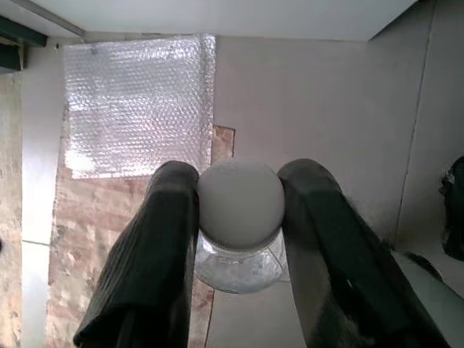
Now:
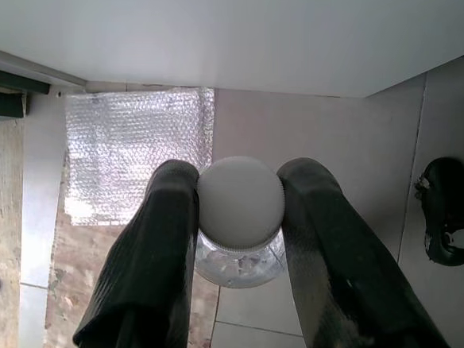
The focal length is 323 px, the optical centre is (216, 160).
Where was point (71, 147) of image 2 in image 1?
[70, 99]
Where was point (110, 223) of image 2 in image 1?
[112, 175]
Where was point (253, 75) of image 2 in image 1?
[255, 10]
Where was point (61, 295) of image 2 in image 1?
[63, 252]
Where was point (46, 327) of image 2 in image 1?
[49, 284]
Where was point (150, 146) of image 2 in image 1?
[151, 96]
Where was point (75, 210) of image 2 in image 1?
[76, 163]
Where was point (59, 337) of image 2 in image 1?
[62, 292]
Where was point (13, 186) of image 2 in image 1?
[12, 145]
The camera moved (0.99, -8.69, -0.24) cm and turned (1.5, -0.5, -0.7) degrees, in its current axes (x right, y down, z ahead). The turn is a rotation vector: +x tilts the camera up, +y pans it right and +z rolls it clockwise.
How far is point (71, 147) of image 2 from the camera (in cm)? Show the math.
In image 1: (70, 99)
Lens distortion: small
Corrected for the turn = (70, 99) rotated by (-1.5, 0.5, 0.7) degrees = (75, 106)
Disparity in y = 106 − 147 = -41 px
Pixels from centre = 106 − 160 = -54 px
Depth = (focal length × move down − pixels from centre × move ahead) / disparity = (323 × (-8.69) − (-54) × (-0.24)) / (-41) = (-2806.87 − 12.96) / (-41) = -2819.83 / (-41) = 68.8 cm
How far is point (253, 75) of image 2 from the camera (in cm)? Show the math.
In image 1: (255, 10)
Lens distortion: small
Corrected for the turn = (255, 10) rotated by (-1.5, 0.5, 0.7) degrees = (259, 20)
Disparity in y = 20 − 75 = -55 px
Pixels from centre = 20 − 160 = -140 px
Depth = (focal length × move down − pixels from centre × move ahead) / disparity = (323 × (-8.69) − (-140) × (-0.24)) / (-55) = (-2806.87 − 33.6) / (-55) = -2840.47 / (-55) = 51.6 cm
